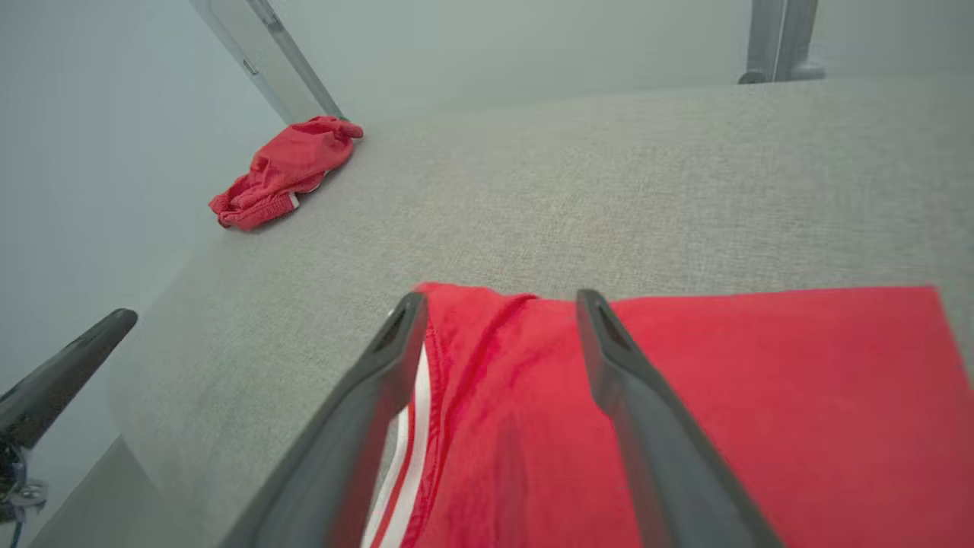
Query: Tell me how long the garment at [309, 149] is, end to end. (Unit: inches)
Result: 7.5 inches
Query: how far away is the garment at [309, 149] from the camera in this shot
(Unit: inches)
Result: 17.0 inches
